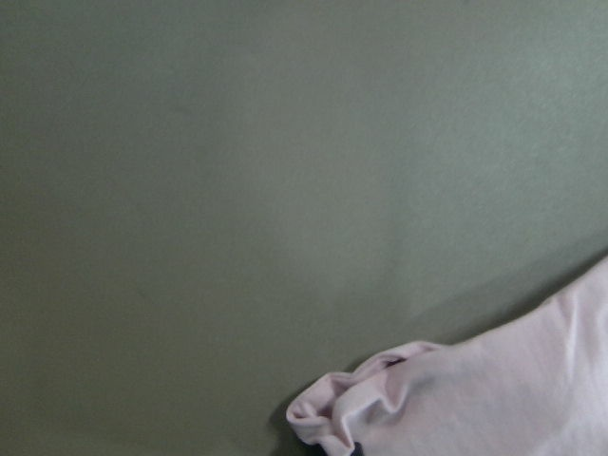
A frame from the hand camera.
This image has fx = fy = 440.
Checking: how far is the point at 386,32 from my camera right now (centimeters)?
Its depth is about 17.6 centimeters.
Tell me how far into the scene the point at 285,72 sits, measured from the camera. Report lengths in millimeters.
The point at 285,72 sits about 169 millimeters away.
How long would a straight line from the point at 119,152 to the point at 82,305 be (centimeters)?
My estimate is 5.5 centimeters.
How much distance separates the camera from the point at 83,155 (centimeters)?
Approximately 15.7 centimeters.
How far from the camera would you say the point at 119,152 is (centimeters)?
The point at 119,152 sits about 15.8 centimeters away.
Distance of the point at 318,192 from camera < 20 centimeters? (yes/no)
yes
